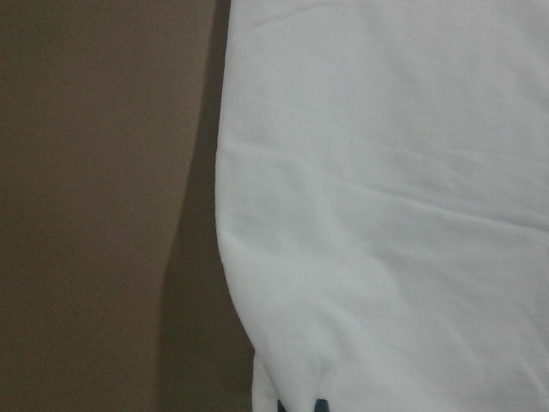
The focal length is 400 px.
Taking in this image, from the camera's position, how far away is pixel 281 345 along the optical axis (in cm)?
18.3

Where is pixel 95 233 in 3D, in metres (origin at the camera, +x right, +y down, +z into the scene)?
(-0.077, 0.011, 0.171)

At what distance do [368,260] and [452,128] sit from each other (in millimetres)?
95

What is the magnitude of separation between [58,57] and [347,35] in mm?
143

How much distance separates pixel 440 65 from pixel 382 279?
0.130 m

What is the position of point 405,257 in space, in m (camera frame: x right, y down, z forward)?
(0.069, 0.026, 0.212)

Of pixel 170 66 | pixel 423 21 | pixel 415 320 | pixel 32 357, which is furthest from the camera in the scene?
pixel 423 21

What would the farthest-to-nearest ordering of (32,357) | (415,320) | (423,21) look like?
(423,21), (415,320), (32,357)

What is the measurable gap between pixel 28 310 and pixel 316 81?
16.8 centimetres

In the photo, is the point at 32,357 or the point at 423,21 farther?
the point at 423,21

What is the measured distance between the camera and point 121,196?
0.576 ft

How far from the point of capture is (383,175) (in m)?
0.213

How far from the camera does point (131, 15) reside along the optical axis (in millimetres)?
185

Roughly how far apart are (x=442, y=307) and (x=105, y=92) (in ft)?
0.659

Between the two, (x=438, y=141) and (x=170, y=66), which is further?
(x=438, y=141)

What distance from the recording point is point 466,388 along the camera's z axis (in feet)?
0.706

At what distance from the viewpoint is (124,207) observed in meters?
0.175

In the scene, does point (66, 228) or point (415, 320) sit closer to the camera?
point (66, 228)

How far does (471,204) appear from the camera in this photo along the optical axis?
0.229 m

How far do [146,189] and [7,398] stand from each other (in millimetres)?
99

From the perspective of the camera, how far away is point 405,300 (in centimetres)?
21.0

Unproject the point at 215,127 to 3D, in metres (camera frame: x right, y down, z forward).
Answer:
(-0.028, -0.039, 0.191)

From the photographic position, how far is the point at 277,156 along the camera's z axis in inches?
7.73
